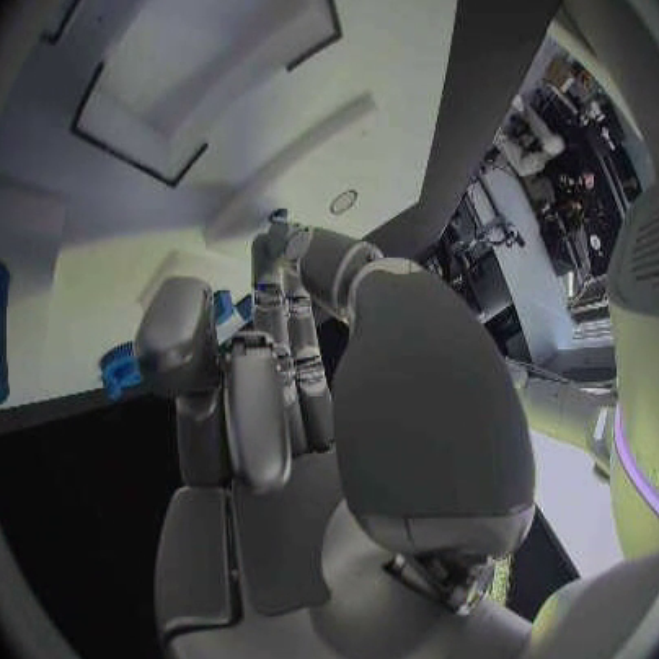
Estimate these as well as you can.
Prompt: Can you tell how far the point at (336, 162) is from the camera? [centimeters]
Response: 11.2 centimeters

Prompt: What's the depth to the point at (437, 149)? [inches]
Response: 5.9 inches

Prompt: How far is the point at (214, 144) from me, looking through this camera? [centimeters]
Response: 6.9 centimeters

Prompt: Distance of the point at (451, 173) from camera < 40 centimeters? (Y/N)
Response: Y

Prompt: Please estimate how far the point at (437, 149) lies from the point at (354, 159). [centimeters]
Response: 9.4 centimeters

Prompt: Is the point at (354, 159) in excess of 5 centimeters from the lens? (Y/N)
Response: Y

